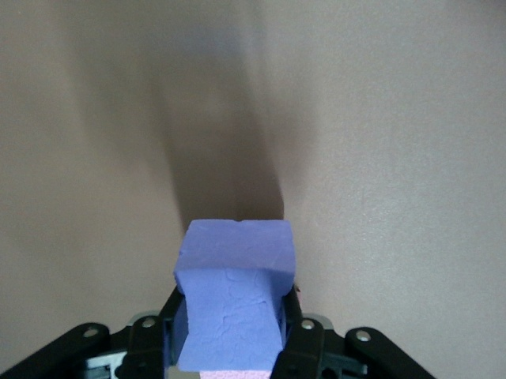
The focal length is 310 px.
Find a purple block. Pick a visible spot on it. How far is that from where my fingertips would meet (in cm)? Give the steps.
Where the fingertips would meet: pixel (236, 308), depth ≈ 16.4 cm
Purple block: pixel (234, 272), depth ≈ 13.5 cm
Forward = object depth - fingertip depth = 13.5 - 16.4 = -2.9 cm
Right of the fingertips ≈ 0.1 cm
Down from the fingertips ≈ -2.7 cm
Total distance = √(forward² + right² + down²) = √((-2.9)² + 0.1² + (-2.7)²) = 4.0 cm
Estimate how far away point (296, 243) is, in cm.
20.8
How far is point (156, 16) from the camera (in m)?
0.17
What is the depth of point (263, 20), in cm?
16.4
